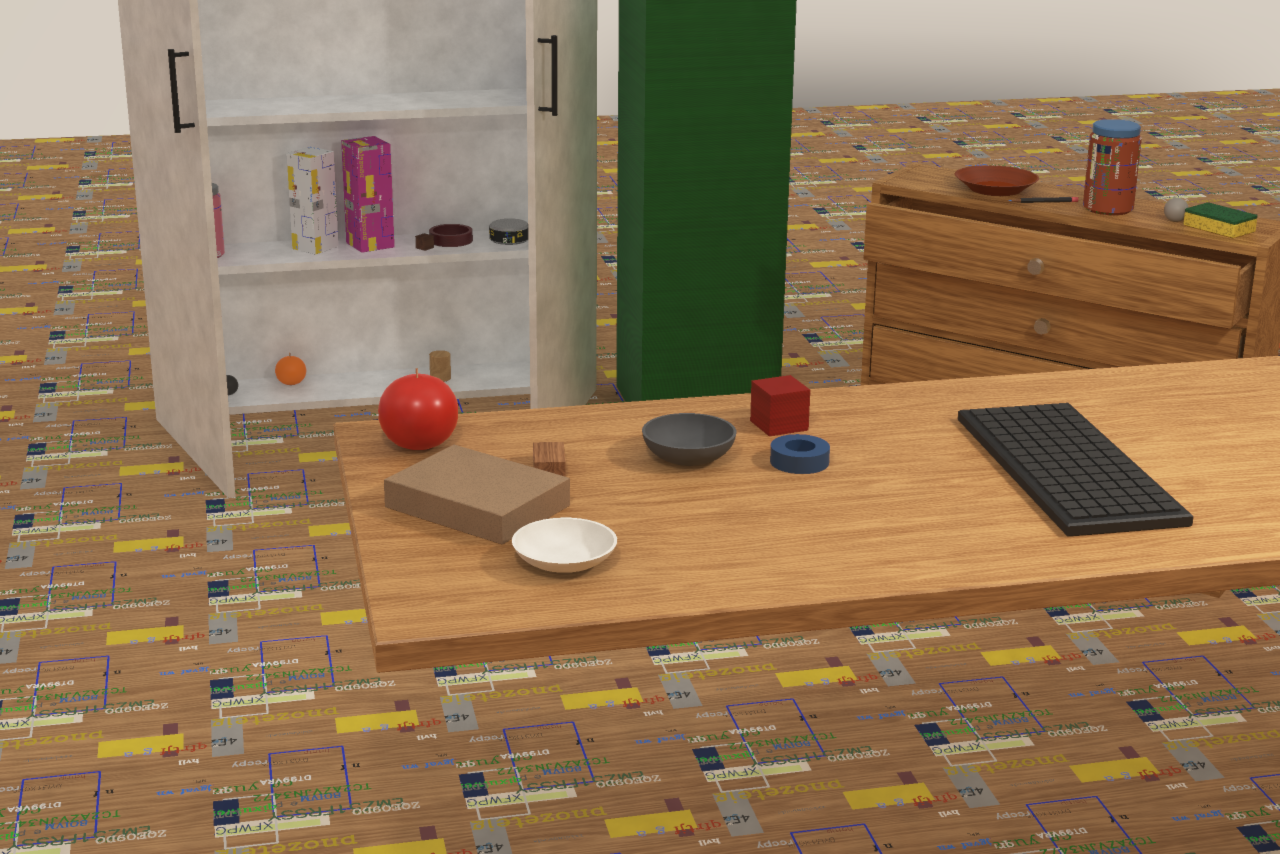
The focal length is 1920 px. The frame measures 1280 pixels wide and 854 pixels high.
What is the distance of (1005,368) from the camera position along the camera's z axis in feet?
10.933

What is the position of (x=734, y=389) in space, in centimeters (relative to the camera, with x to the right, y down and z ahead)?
(19.4, -7.7, 393.7)

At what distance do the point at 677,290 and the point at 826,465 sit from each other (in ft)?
6.139

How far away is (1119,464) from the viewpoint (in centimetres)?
196.3

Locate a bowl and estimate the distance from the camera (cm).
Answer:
(689, 438), 203.8 cm

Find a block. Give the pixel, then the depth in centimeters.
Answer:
[780,405], 205.7 centimeters

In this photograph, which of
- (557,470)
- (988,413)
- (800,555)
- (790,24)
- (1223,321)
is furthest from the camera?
(790,24)

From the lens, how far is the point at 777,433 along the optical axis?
2.069m

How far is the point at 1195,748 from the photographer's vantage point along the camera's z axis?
2.818m

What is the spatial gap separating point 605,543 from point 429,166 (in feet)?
7.811

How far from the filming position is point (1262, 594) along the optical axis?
3.278 meters

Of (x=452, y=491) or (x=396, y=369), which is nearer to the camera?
(x=452, y=491)

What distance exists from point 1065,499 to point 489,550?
0.566 meters

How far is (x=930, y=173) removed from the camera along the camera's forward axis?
343.6 cm

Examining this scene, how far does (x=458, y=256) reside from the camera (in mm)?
3963

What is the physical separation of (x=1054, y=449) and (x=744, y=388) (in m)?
1.958

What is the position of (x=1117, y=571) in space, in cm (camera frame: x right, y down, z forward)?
(44.1, 13.4, 177.4)

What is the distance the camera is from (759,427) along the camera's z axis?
2086mm

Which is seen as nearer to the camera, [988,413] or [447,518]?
[447,518]
